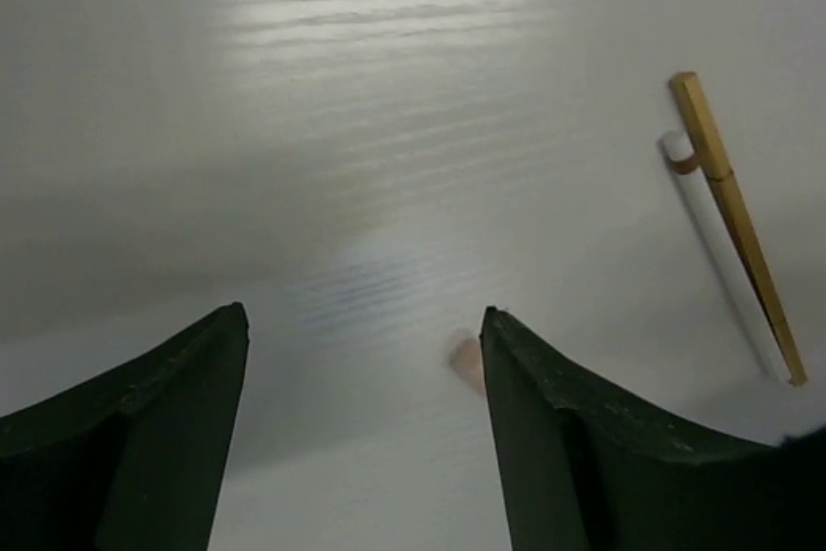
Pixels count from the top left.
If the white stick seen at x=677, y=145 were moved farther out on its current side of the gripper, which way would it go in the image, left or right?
right
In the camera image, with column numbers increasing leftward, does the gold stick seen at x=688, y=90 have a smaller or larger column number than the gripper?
smaller
